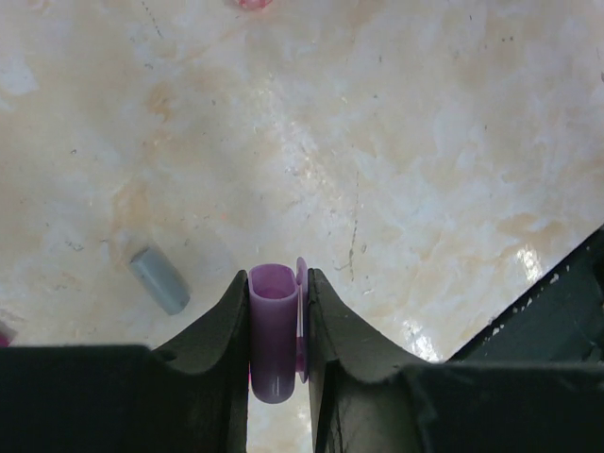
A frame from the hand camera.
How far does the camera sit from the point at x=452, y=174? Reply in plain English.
I'd estimate 231 millimetres.

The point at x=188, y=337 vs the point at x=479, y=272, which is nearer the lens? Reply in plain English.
The point at x=188, y=337 is closer to the camera.

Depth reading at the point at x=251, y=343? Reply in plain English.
The point at x=251, y=343 sits about 121 millimetres away.

